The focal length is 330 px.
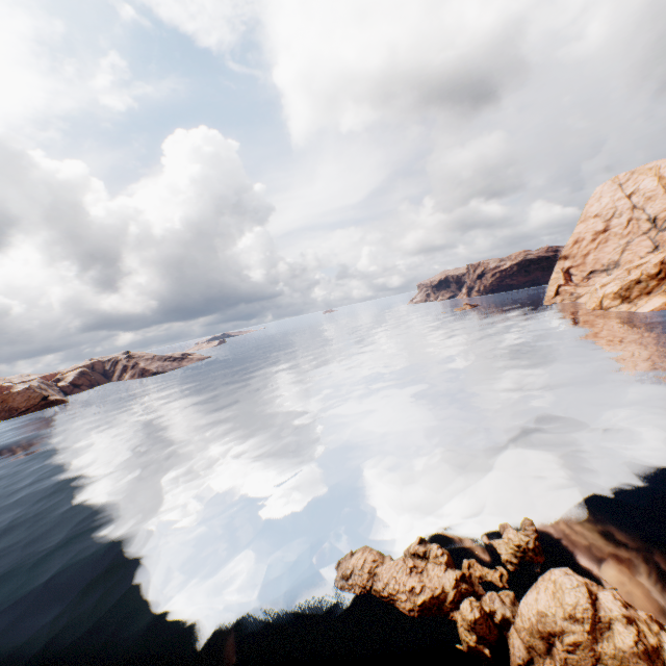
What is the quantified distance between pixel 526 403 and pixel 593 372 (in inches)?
397

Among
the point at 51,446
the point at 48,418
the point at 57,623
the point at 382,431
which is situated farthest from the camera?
the point at 48,418

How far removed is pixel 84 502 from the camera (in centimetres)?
2961

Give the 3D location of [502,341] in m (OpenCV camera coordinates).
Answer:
(27.87, 1.46, 54.88)

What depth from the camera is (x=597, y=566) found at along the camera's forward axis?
527 inches

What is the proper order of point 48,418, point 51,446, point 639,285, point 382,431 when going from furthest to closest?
point 48,418 > point 639,285 > point 51,446 > point 382,431

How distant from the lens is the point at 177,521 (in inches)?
914

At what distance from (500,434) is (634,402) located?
10.9 m

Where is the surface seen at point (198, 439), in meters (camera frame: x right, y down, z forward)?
(-16.05, 12.70, 39.66)

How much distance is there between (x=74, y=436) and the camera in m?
54.9

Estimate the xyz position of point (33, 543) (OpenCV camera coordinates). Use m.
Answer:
(-22.07, 15.54, 24.56)

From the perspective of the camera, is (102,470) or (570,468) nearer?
(570,468)

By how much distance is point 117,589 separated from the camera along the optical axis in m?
18.0

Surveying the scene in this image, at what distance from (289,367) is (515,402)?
169 feet

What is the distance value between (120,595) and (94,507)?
13967mm

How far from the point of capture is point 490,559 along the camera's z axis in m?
14.8

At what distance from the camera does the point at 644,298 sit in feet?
184

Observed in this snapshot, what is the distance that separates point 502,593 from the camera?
1295 centimetres

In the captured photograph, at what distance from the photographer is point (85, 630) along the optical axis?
15.8m

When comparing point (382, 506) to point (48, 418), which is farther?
point (48, 418)

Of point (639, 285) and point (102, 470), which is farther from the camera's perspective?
point (639, 285)

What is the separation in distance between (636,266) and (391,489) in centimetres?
6922

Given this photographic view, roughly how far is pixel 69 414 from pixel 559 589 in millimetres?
96400
